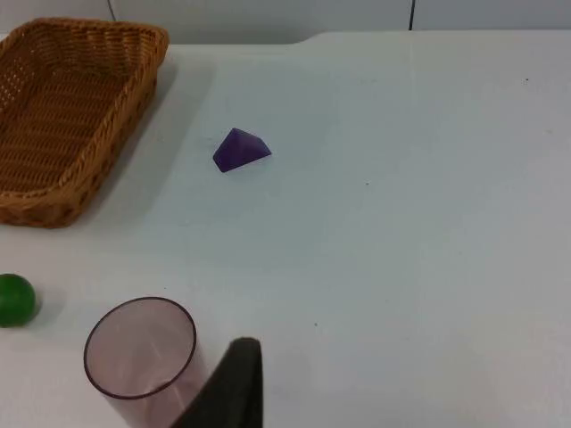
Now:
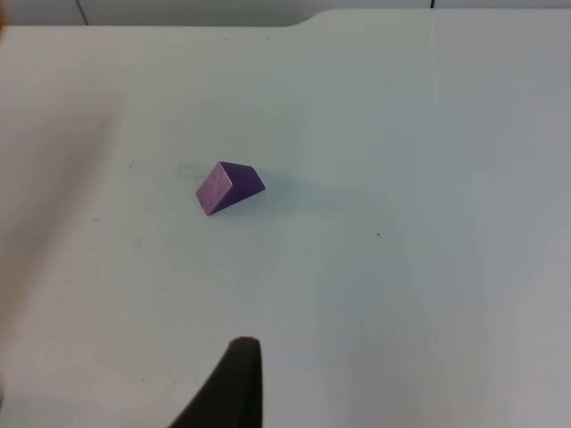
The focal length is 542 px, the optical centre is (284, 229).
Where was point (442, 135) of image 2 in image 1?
[420, 117]
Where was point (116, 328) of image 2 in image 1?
[142, 252]
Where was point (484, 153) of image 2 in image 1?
[455, 129]
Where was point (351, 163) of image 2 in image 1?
[344, 137]
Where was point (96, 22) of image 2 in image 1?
hidden
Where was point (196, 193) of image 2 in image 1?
[213, 157]
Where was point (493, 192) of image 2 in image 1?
[464, 155]
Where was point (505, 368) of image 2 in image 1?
[475, 278]
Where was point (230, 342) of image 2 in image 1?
[240, 261]
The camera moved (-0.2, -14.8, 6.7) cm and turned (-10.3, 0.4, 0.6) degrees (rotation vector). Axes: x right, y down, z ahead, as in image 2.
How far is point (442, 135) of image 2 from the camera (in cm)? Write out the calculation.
Same point in image 1: (420, 117)
Lens distortion: small
Without the rotation = (420, 117) rotated by (10.3, -0.4, -0.6) degrees = (422, 9)
Shift in y = 9 - 135 = -126 px
Pixels from centre = 9 - 229 = -220 px
Depth = (focal length * move down - pixels from centre * move ahead) / shift = (542 * (-14.8) - (-220) * 6.7) / (-126) = (-8021.6 - (-1474)) / (-126) = -6547.6 / (-126) = 52.0 cm
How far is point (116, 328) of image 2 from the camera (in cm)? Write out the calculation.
Same point in image 1: (142, 252)
Lens distortion: small
Without the rotation = (142, 252) rotated by (10.3, -0.4, -0.6) degrees = (136, 156)
Shift in y = 156 - 328 = -172 px
Pixels from centre = 156 - 229 = -73 px
Depth = (focal length * move down - pixels from centre * move ahead) / shift = (542 * (-14.8) - (-73) * 6.7) / (-172) = (-8021.6 - (-489.1)) / (-172) = -7532.5 / (-172) = 43.8 cm
